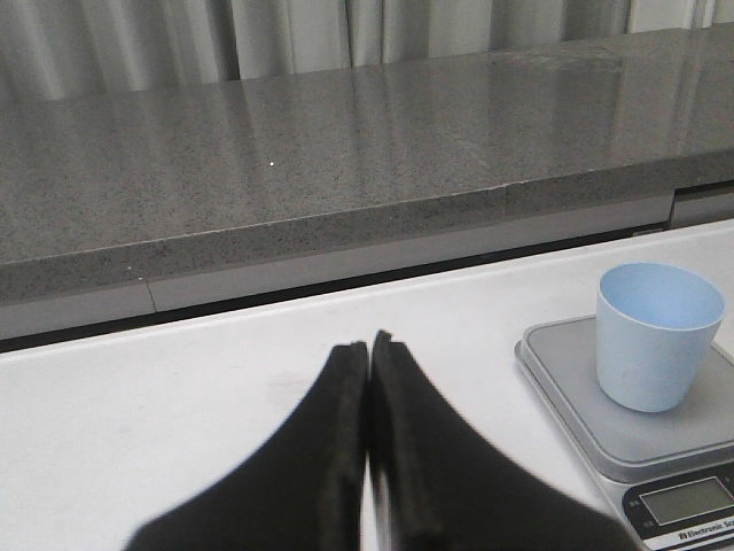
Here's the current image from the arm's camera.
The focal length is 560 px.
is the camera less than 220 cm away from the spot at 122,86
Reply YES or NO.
YES
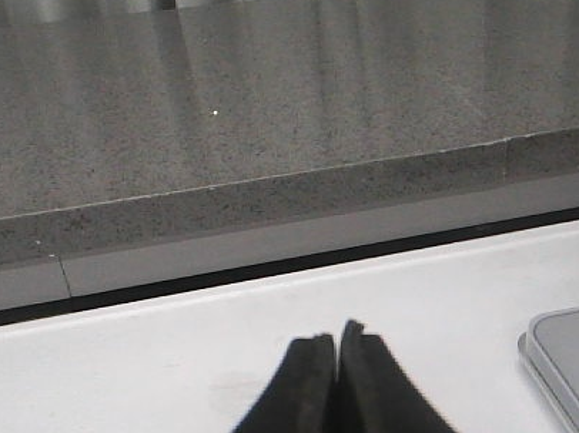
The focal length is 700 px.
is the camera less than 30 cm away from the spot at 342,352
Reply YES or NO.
YES
